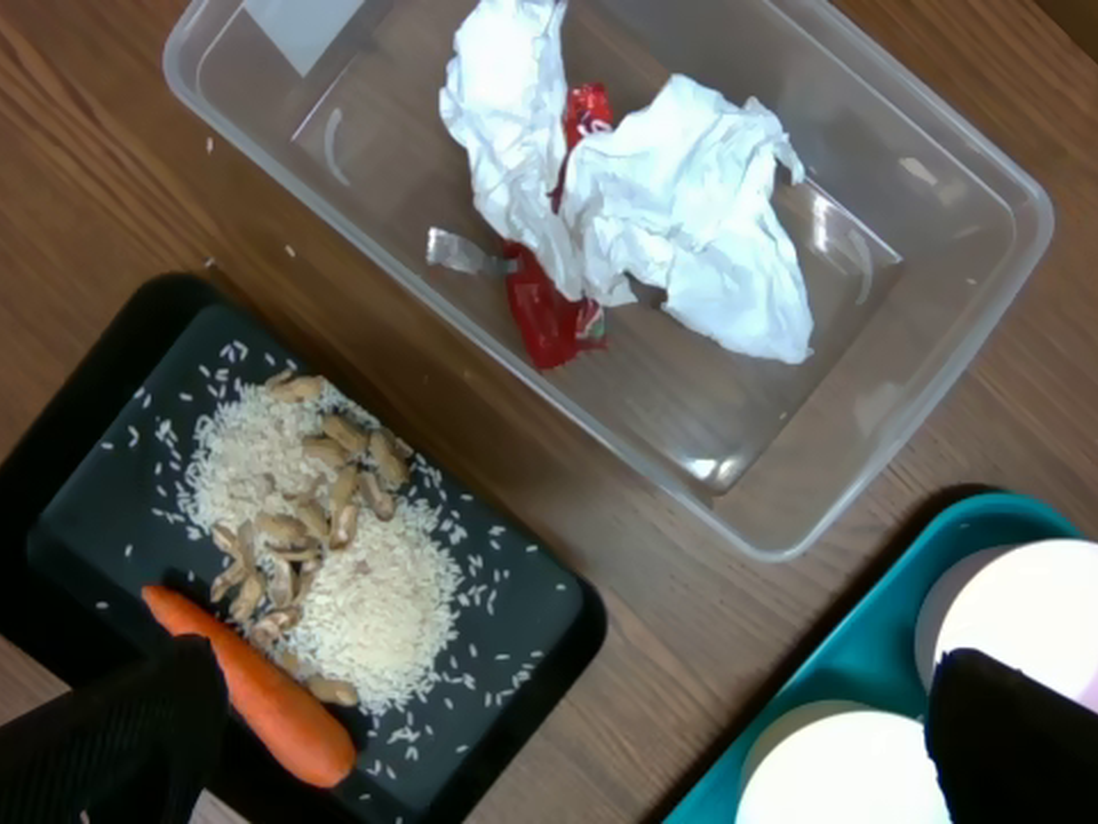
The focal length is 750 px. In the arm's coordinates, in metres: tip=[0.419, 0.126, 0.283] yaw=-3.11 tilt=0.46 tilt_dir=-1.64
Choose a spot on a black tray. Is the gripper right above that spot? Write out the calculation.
Black tray: at (30, 527)
Going straight down, the gripper lands at: (549, 479)
Error right in the image ≈ -0.262 m
Error up in the image ≈ -0.026 m
Image right, in the arm's axes = (cos(yaw), sin(yaw)) = (cos(-3.11), sin(-3.11)) = (-1.000, -0.032)
Image up, in the arm's axes = (-sin(yaw), cos(yaw)) = (0.032, -1.000)
Move = error right × image right + error up × image up = -0.262 × (-1.000, -0.032) + (-0.026) × (0.032, -1.000) = (0.261, 0.034) m
New position = tip + move = (0.419, 0.126) + (0.261, 0.034) = (0.680, 0.160) m
Distance to move = √(0.261² + 0.034²) = 0.263 m
Lined up (within 0.02 m)? 0.263 ≥ 0.02, so no
